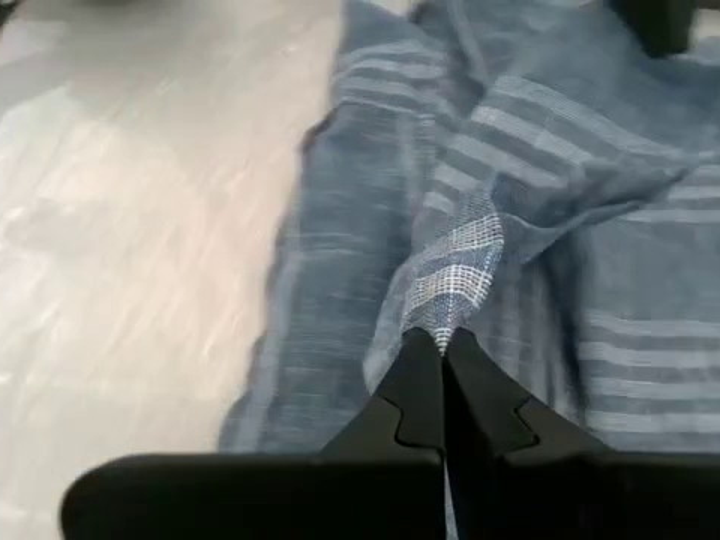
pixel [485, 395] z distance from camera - 74 millimeters
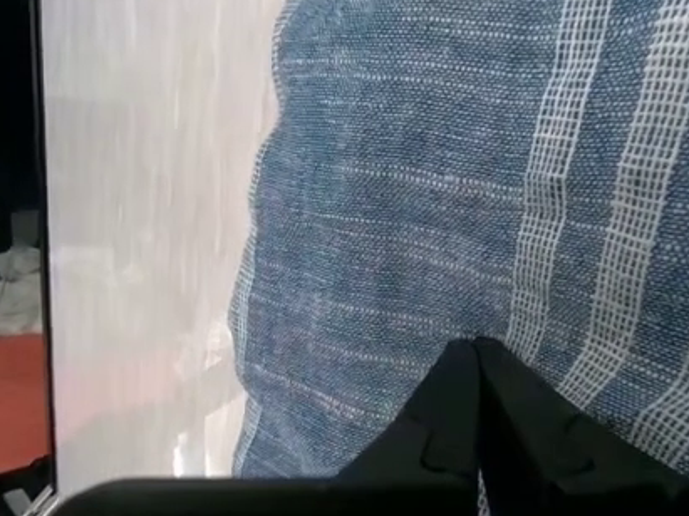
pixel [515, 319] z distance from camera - 101 millimeters
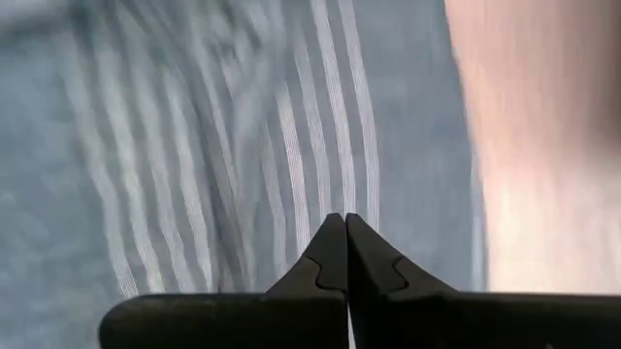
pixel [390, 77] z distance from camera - 203 millimeters
